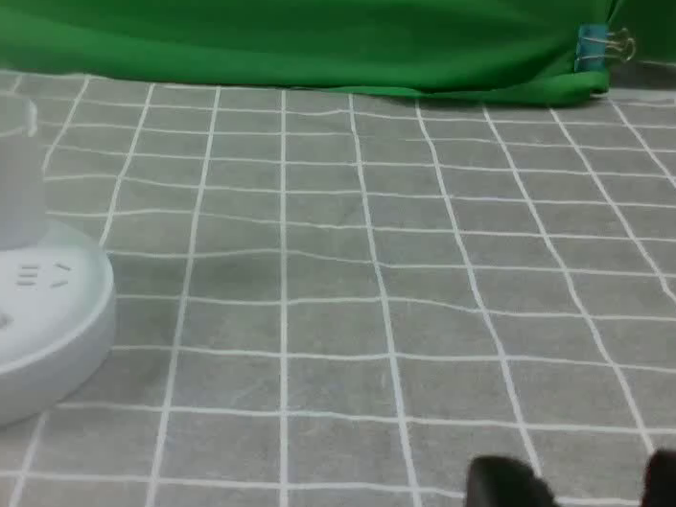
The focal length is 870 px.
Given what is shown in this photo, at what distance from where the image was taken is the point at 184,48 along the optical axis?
649mm

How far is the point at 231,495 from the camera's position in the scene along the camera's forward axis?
1.037ft

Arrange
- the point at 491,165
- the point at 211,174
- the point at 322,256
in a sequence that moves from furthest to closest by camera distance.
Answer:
1. the point at 491,165
2. the point at 211,174
3. the point at 322,256

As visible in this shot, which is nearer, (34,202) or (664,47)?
(34,202)

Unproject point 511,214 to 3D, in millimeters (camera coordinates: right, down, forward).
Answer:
(101, -23, 521)

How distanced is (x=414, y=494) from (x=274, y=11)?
1.368 ft

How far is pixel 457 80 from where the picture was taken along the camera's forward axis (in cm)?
65.5

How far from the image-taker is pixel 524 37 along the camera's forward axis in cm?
65.0

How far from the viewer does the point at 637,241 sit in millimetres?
505

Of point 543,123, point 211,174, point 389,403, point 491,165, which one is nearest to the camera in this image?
point 389,403

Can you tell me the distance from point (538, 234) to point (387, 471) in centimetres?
21.5

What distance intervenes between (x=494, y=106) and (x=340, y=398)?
352 millimetres

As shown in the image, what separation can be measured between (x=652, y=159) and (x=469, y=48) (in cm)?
15.2

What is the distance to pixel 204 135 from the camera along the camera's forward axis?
57.6 centimetres

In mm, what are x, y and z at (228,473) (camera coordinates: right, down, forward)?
(-41, 84, 325)

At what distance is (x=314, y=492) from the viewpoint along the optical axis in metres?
0.322

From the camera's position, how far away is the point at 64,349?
34.0 centimetres

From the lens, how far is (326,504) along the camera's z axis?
318 millimetres

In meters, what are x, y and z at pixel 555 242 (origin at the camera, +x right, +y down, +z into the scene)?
(0.121, -0.006, 0.497)

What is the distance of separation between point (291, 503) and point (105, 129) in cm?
33.6

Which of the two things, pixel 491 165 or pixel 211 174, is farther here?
pixel 491 165

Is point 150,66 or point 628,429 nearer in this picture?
point 628,429
